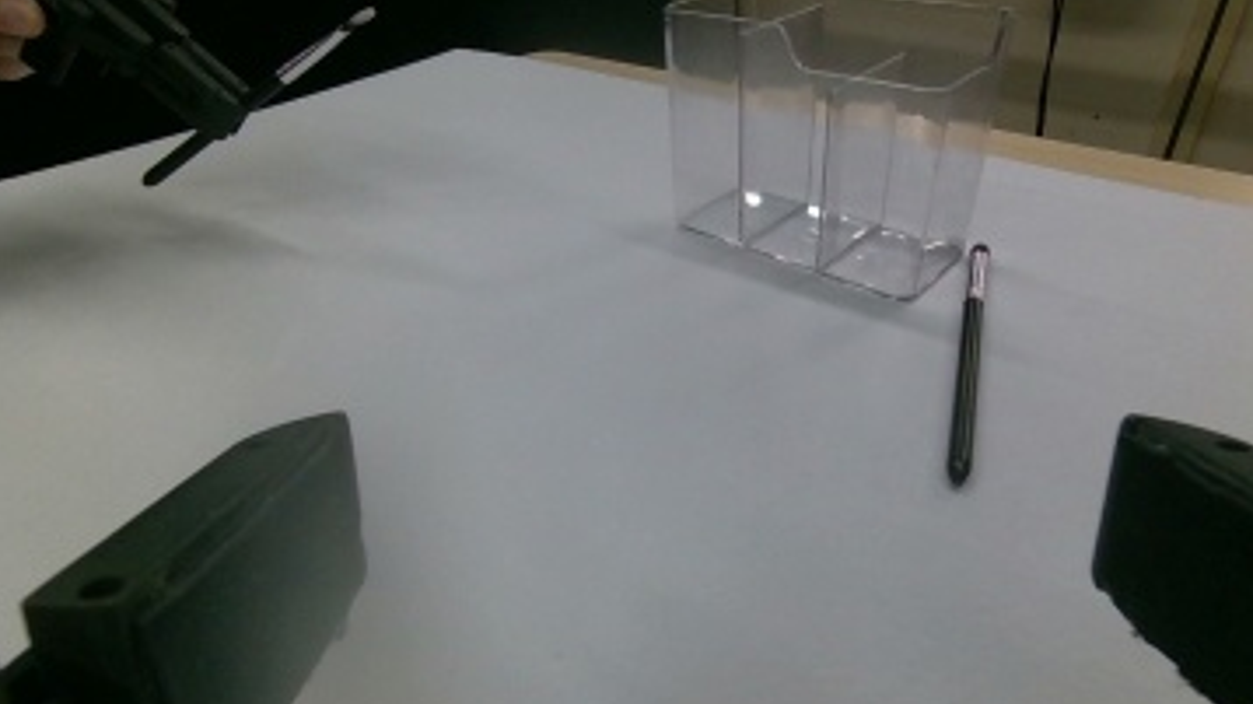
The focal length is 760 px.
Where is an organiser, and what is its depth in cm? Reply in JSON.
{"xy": [831, 82], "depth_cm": 27.9}
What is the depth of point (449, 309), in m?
0.328
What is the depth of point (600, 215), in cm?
39.5
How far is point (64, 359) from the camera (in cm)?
31.5
